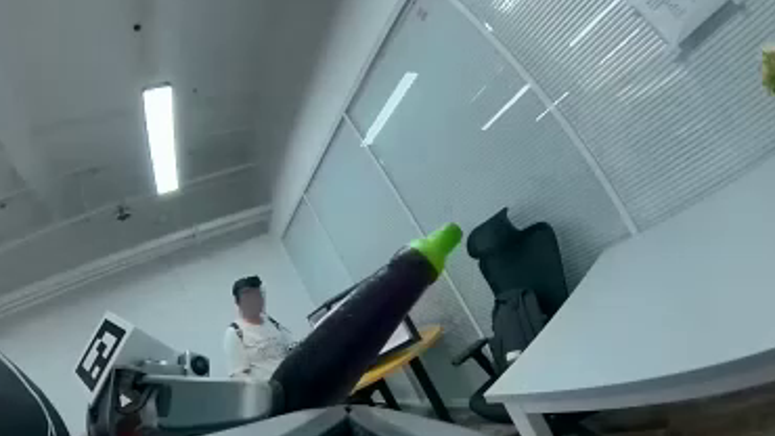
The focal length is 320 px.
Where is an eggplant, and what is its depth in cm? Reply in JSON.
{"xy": [361, 307], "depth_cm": 17.0}
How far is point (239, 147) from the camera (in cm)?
387.2
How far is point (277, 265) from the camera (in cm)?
417.7
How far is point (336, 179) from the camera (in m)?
2.75
